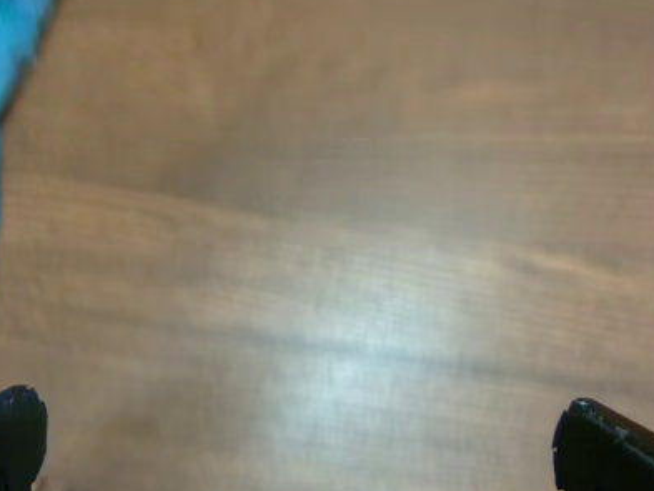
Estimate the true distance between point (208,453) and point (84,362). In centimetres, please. 8
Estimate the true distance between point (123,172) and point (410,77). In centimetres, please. 20
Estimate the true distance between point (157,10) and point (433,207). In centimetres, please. 23
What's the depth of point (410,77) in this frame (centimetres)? 37
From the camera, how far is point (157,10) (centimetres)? 36
